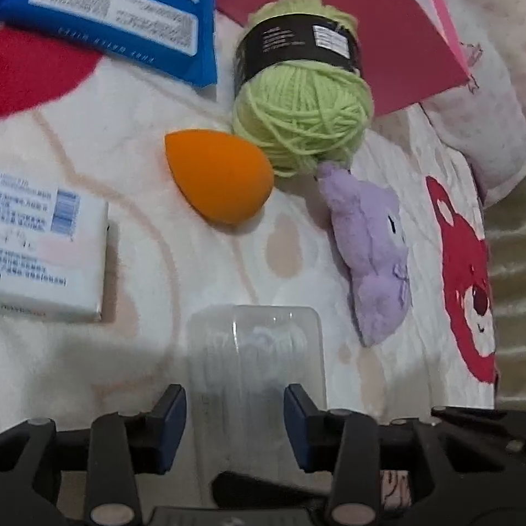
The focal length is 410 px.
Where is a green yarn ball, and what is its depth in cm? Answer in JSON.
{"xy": [306, 113], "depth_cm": 17.8}
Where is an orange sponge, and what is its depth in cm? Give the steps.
Pixel: (224, 175)
Edge pixels: (173, 176), (273, 176)
Size in pixels = 273 - 173 = 100 px
Real size ≈ 4.5 cm
Distance from the camera = focal length * real size / size in pixels = 410 * 4.5 / 100 = 18.4 cm
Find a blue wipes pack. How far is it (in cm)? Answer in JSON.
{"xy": [142, 11], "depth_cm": 16.4}
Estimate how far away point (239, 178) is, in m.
0.171
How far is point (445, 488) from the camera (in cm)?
6.1
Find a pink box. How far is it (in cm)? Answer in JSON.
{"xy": [410, 49], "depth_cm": 23.0}
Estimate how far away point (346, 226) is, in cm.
22.2
